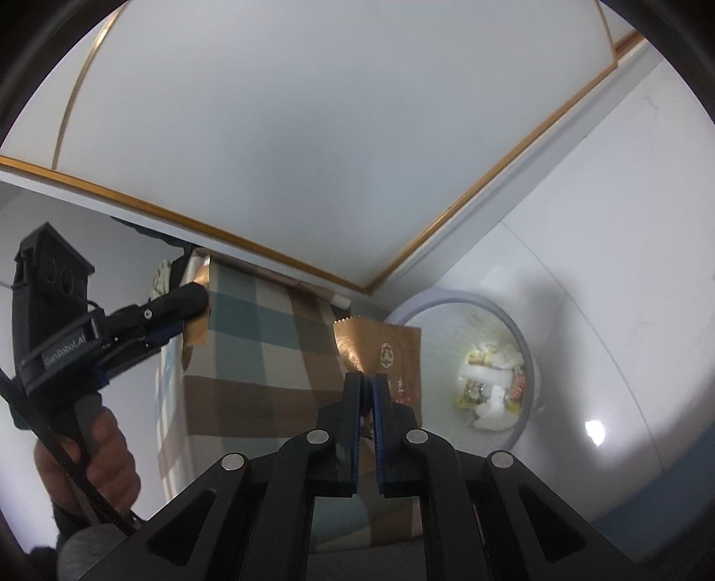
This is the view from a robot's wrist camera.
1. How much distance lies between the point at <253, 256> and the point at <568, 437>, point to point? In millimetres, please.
540 millimetres
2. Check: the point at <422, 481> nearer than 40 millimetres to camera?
No
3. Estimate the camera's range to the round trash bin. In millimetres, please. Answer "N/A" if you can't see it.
209 millimetres
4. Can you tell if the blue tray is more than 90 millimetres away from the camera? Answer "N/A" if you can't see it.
N/A
